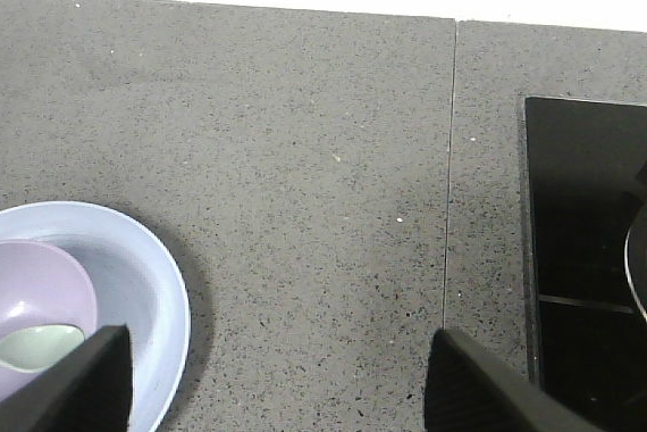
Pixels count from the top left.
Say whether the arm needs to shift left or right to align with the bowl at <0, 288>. Left, judging by the image.
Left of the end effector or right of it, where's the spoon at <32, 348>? Easy: left.
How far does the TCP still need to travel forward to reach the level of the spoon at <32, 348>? 8.8 inches or so.
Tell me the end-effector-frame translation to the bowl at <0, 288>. The TCP reaches the bowl at <0, 288> after a tool-frame translation of 7.9 inches to the left, 4.4 inches down and 10.4 inches forward.
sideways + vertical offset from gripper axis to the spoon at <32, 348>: The gripper should go 6.5 inches to the left and 5.4 inches down.
